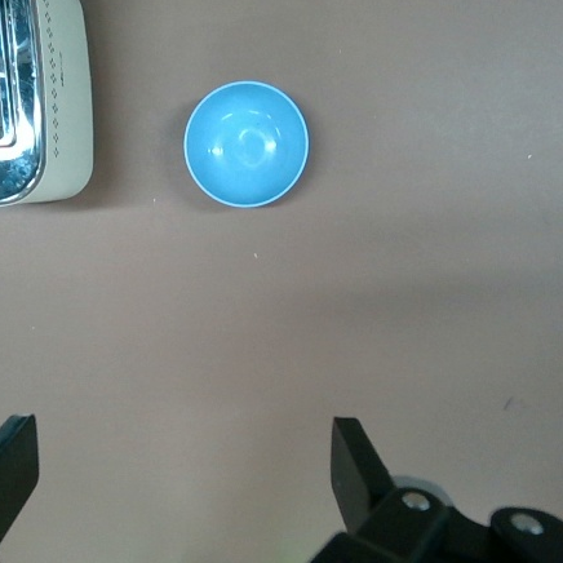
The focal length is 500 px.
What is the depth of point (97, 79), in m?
0.588
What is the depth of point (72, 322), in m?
0.629
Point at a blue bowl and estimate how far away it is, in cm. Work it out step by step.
Location: (247, 137)
Edge pixels: (246, 81), (246, 207)
Apparent size = 207 - 81 = 126 px
Real size ~ 13.5 cm
Depth = focal length * real size / apparent size = 500 * 13.5 / 126 = 53.6 cm
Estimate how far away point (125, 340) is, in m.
0.629
